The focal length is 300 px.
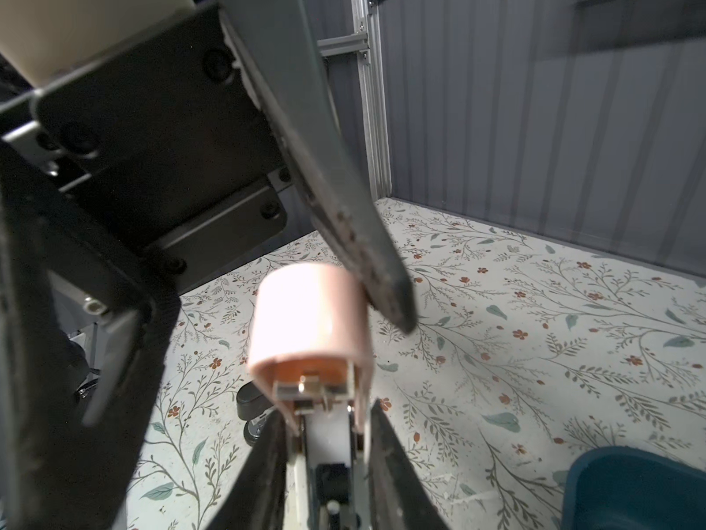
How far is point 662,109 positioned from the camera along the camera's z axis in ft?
1.42

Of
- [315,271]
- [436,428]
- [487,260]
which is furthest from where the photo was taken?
[487,260]

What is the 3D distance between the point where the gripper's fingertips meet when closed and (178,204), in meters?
0.09

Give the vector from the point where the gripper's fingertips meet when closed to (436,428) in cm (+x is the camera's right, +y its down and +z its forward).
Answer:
(9.4, 11.1, 22.7)

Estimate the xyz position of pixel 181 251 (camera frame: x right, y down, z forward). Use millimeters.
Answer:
(-62, -5, 101)

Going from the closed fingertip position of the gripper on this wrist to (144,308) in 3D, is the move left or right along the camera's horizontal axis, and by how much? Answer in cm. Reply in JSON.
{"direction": "left", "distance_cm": 5.6}

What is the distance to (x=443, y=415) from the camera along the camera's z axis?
332 mm

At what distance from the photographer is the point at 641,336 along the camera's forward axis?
383mm

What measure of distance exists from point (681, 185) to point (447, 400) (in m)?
0.44

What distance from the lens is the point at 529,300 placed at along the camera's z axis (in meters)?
0.46

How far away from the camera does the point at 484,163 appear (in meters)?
0.66

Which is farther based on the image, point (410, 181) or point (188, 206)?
point (410, 181)

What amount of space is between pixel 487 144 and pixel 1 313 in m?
0.72

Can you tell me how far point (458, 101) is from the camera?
0.64 metres

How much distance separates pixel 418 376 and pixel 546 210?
1.426 ft

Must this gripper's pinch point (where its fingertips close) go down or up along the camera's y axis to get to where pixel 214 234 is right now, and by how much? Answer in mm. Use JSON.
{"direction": "up", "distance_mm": 59}

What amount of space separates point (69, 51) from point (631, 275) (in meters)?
0.63

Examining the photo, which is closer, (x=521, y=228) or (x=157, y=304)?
(x=157, y=304)

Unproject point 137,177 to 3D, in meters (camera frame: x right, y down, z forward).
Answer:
(-0.067, -0.026, 0.087)

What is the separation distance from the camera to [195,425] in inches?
14.06

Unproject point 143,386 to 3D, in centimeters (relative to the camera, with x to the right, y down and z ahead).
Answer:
(-5.0, 2.7, 6.7)

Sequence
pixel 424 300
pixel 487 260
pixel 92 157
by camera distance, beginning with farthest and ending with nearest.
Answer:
pixel 487 260 → pixel 424 300 → pixel 92 157

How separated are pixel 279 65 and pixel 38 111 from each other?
0.200ft

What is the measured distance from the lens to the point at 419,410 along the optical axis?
34.0 centimetres

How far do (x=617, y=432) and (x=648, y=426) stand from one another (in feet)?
0.10

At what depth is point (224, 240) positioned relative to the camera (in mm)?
108
